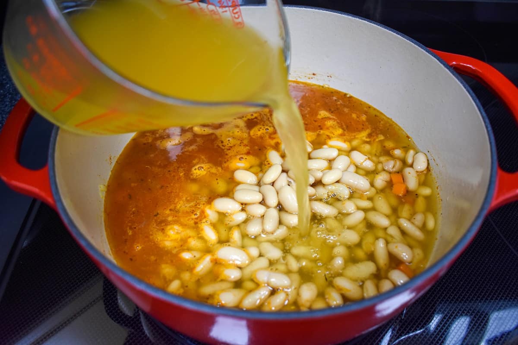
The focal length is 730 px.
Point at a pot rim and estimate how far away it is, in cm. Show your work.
Pixel: (309, 313)
Edges: (98, 260), (492, 192)
Size in the image = sqrt((492 - 98)**2 + (260 - 192)**2) = 400 px
Physical size ~ 22.0 cm
Distance from the camera = focal length * physical size / size in the image = 730 * 22.0 / 400 = 40.1 cm
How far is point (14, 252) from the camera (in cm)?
51.8
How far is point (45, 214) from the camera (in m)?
0.540
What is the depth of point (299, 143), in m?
0.505
